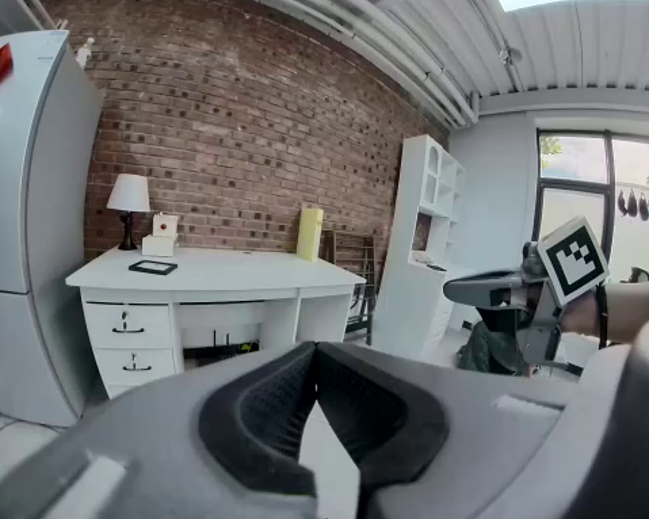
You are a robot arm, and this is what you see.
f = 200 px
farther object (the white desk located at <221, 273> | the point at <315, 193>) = the point at <315, 193>
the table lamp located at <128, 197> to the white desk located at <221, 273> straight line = 58 cm
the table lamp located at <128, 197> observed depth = 67 cm
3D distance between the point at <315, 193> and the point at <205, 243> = 82 cm
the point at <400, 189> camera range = 182 cm
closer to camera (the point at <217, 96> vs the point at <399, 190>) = the point at <217, 96>
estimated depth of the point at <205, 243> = 110 cm
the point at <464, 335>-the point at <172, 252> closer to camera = the point at <172, 252>
